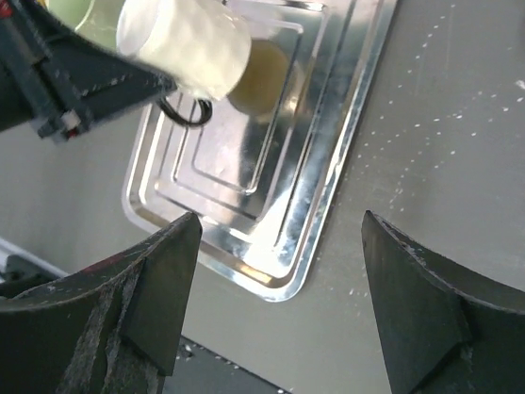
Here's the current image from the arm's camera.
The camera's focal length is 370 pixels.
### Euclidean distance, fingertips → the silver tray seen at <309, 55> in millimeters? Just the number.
250

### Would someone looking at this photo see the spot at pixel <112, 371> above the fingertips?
no

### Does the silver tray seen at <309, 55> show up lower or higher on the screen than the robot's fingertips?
higher

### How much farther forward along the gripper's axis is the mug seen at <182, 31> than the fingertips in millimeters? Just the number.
177

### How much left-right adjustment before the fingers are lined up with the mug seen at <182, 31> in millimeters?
77 to the left

